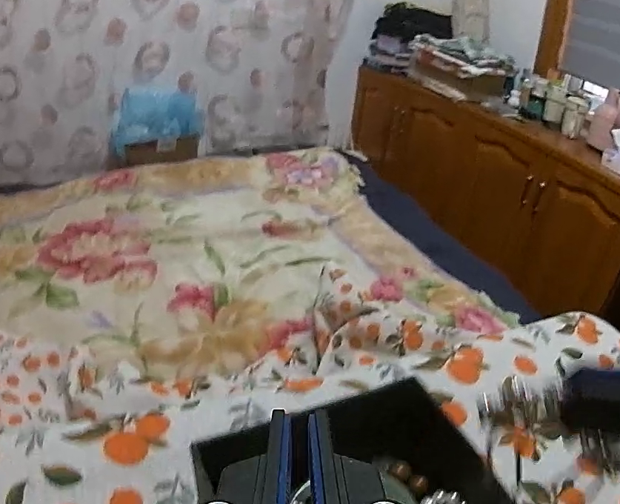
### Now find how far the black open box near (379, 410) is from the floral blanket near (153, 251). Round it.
0.81 m

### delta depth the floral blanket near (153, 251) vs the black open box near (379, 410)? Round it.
0.71 m

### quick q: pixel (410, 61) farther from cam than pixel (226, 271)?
yes

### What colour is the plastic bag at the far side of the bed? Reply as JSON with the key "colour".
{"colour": "blue"}

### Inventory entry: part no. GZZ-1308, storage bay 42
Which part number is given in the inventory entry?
GZZ-1308

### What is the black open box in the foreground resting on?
It is resting on a white cloth with an orange fruit pattern.

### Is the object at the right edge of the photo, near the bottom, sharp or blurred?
It is blurred.

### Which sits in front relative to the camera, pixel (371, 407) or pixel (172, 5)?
pixel (371, 407)

